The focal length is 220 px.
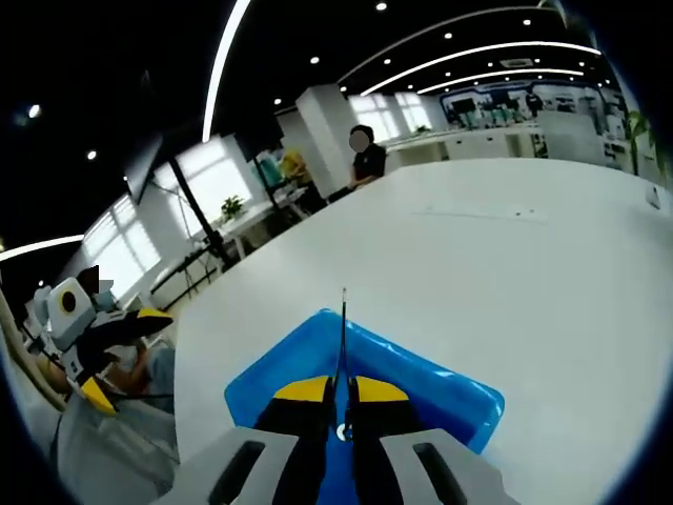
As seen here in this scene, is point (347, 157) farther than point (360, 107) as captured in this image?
No

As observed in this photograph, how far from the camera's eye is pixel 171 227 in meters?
3.151

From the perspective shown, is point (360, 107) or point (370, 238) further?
point (360, 107)

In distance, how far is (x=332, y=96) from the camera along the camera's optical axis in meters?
3.219

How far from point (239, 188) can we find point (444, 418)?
14.583 ft

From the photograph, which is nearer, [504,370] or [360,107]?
[504,370]

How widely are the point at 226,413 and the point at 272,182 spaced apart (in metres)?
1.794

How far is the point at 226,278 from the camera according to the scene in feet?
1.992

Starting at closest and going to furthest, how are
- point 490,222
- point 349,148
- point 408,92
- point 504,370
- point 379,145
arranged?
point 504,370 → point 490,222 → point 379,145 → point 349,148 → point 408,92

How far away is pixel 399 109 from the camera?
4.927 m

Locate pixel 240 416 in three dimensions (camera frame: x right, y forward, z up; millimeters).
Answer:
(-75, 128, -110)

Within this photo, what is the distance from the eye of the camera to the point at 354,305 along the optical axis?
278 millimetres

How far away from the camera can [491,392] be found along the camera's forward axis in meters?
0.078

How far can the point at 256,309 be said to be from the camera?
36.8 centimetres

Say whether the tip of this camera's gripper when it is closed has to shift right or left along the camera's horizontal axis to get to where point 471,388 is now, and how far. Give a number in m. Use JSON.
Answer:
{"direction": "right", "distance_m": 0.064}

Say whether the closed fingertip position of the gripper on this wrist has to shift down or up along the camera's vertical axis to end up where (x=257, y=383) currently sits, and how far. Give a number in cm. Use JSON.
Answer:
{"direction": "down", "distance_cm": 3.8}

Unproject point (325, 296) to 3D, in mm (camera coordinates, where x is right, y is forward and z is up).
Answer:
(-20, 321, -39)

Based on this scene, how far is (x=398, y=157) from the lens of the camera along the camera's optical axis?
9.082 feet

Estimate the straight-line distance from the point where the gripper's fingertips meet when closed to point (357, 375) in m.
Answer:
0.066

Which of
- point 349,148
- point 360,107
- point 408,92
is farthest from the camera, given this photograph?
point 408,92

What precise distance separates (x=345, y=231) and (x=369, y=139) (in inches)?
66.91

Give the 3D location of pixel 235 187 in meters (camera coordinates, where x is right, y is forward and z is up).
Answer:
(-1.989, 3.685, 1.561)

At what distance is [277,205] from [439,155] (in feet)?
9.118

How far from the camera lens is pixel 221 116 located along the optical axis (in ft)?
9.584

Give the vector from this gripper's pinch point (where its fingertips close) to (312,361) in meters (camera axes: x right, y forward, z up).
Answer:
(-0.029, 0.071, -0.025)

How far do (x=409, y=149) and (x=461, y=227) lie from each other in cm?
310.1

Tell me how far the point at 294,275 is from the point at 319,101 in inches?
159.91
